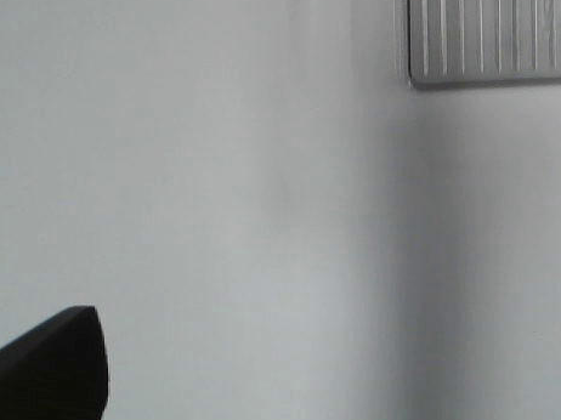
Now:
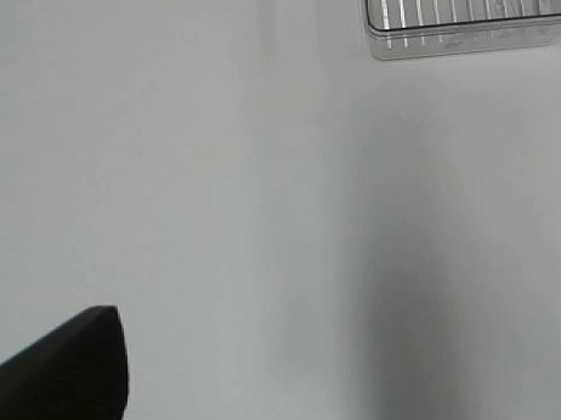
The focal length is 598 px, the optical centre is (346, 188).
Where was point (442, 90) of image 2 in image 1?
[477, 127]
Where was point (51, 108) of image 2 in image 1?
[72, 129]
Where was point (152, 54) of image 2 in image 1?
[174, 72]
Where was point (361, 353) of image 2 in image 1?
[378, 384]
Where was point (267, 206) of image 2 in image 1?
[294, 242]
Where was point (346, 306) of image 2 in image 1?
[367, 341]
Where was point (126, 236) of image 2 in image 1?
[157, 265]
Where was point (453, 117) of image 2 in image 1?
[485, 157]
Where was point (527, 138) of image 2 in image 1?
[558, 184]
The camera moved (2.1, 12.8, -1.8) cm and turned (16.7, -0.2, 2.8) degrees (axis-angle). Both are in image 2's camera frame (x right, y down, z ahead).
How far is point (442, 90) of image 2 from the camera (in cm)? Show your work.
Same point in image 1: (477, 127)
Lens distortion: small
Corrected for the turn = (477, 127) rotated by (-16.7, 0.2, -2.8) degrees = (482, 296)
Disparity in y = 296 - 90 = 206 px
Pixels from centre = 296 - 188 = 108 px
Depth = (focal length * move down - pixels from centre * move ahead) / disparity = (598 * 12.8 - 108 * (-1.8)) / 206 = (7654.4 - (-194.4)) / 206 = 7848.8 / 206 = 38.1 cm
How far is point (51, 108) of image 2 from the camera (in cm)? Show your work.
Same point in image 1: (72, 129)
Lens distortion: small
Corrected for the turn = (72, 129) rotated by (-16.7, 0.2, -2.8) degrees = (72, 319)
Disparity in y = 319 - 108 = 211 px
Pixels from centre = 319 - 188 = 131 px
Depth = (focal length * move down - pixels from centre * move ahead) / disparity = (598 * 12.8 - 131 * (-1.8)) / 211 = (7654.4 - (-235.8)) / 211 = 7890.2 / 211 = 37.4 cm
